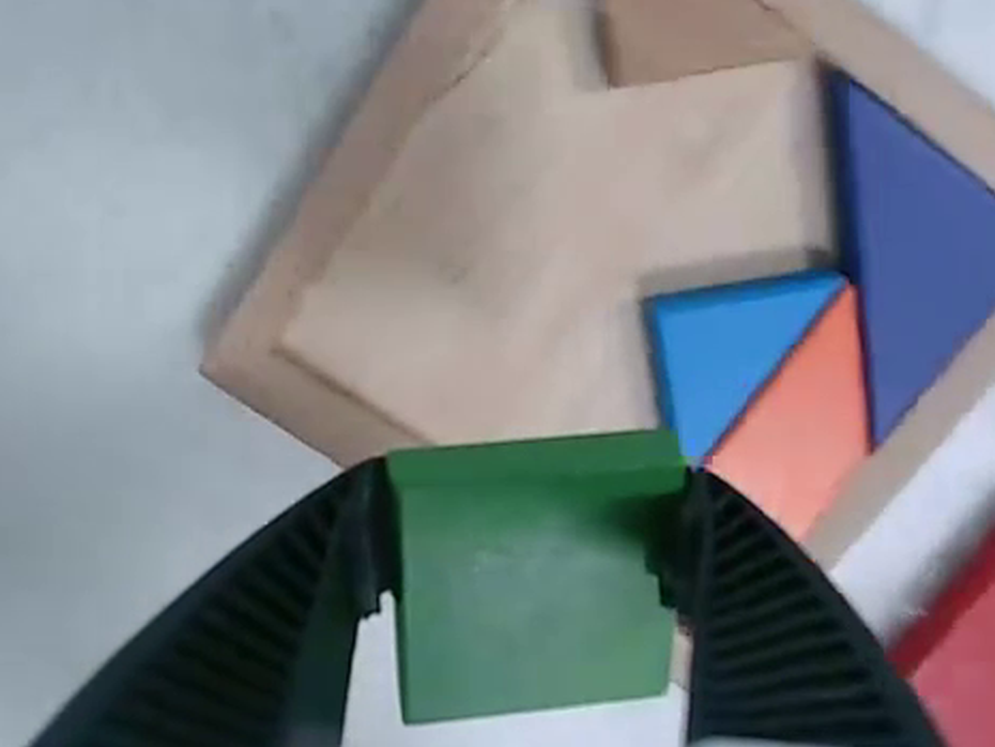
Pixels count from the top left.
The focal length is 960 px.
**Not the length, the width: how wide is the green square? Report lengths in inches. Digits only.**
1.4

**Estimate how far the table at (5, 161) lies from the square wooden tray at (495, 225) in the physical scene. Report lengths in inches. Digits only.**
3.5

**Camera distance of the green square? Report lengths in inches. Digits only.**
5.0

